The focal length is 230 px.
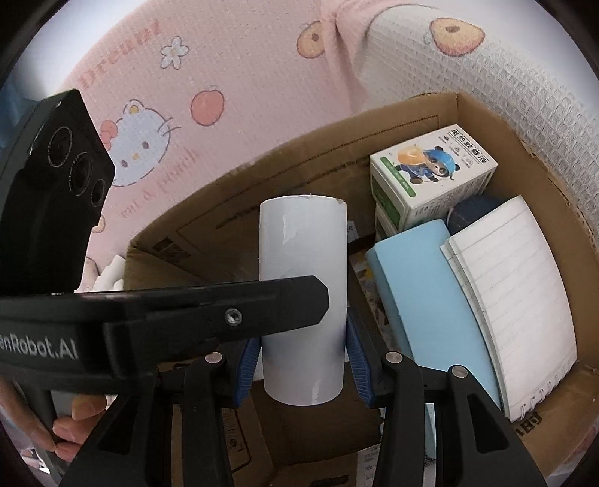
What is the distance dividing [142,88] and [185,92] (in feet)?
0.295

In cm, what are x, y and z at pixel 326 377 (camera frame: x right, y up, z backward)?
(1.4, -6.2, -10.1)

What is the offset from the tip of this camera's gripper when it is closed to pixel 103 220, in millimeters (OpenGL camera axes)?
(-407, 101, -224)

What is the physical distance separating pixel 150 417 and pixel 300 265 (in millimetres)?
84

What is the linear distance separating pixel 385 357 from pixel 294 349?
1.62 inches

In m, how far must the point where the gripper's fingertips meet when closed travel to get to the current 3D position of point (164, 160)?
0.400

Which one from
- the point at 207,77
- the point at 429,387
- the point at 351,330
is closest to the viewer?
the point at 429,387

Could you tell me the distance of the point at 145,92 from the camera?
0.897 feet

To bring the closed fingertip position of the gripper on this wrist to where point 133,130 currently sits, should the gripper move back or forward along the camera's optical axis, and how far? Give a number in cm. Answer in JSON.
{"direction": "forward", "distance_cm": 17.9}

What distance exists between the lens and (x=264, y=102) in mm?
355

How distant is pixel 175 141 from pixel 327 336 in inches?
16.73

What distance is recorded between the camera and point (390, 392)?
6.3 centimetres

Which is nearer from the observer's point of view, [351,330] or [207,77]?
[351,330]

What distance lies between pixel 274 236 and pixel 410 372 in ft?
0.265

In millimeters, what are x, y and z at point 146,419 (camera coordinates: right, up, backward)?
(-45, -51, -44)

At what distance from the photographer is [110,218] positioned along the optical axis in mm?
358

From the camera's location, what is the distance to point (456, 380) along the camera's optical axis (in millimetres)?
59

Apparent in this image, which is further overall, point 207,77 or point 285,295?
point 207,77

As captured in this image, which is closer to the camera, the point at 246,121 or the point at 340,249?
the point at 340,249

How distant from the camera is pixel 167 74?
0.886 ft

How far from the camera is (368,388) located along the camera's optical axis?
0.069 meters

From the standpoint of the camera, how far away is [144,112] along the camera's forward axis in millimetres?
298

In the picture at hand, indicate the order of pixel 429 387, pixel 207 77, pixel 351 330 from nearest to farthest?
pixel 429 387, pixel 351 330, pixel 207 77

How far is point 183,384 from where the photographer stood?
6.5 centimetres

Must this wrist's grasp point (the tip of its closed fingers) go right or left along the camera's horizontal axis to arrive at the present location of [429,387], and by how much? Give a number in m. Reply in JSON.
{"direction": "right", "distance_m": 0.046}

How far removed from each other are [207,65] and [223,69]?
3.2cm

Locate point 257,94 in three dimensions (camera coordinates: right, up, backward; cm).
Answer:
(-7.3, 28.4, -34.5)
